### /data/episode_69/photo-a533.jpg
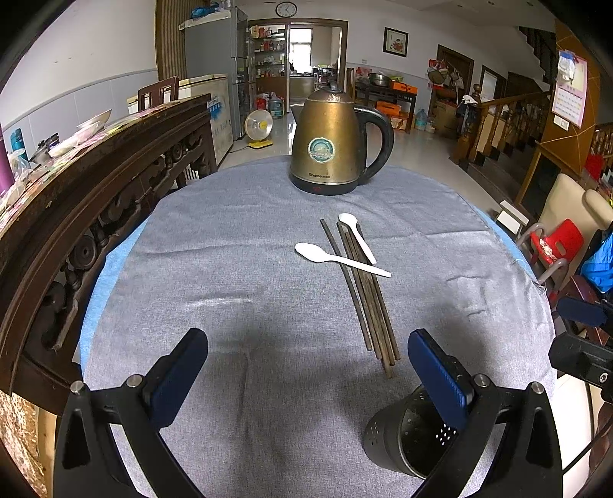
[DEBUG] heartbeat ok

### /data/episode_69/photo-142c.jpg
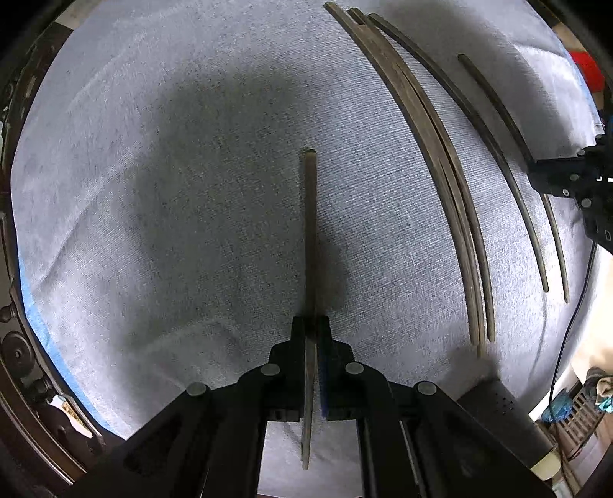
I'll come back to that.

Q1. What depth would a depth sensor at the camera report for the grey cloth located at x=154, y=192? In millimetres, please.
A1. 92

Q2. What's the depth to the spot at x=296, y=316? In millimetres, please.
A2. 107

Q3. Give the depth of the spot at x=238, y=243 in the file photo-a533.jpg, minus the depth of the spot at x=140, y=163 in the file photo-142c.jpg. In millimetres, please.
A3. 295

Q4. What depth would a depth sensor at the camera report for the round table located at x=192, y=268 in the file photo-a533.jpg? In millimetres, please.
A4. 338

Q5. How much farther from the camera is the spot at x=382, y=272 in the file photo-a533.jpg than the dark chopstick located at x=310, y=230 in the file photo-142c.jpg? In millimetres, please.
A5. 244

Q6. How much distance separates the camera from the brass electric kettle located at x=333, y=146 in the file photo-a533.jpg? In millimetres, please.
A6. 441

